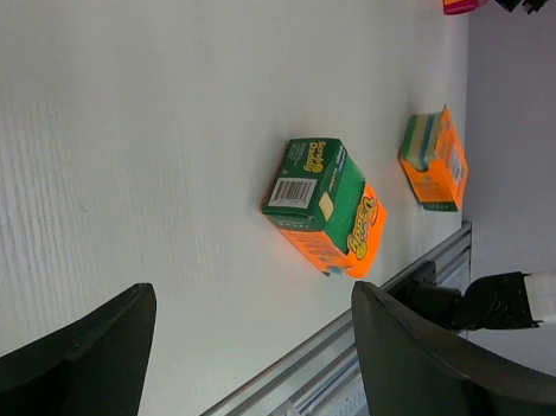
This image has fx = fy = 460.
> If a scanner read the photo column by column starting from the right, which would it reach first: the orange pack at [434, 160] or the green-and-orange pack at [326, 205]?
the orange pack
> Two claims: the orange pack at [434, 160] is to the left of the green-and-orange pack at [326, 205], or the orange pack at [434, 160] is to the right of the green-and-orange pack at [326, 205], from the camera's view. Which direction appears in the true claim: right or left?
right
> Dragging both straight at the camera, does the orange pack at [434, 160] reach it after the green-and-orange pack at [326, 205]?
yes
